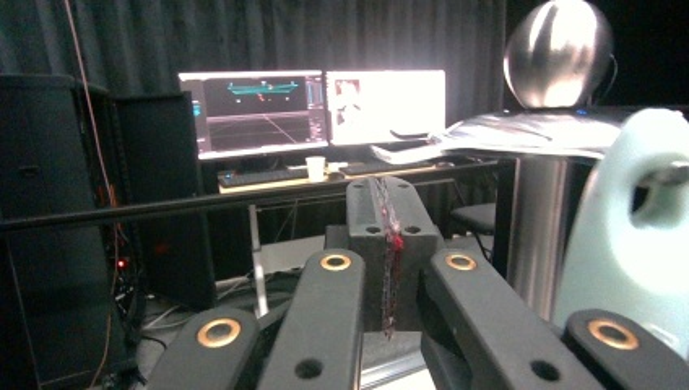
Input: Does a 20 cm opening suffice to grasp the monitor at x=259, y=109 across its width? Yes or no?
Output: No
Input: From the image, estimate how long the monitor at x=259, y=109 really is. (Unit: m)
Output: About 0.553 m
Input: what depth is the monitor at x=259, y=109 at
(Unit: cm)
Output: About 150.9 cm
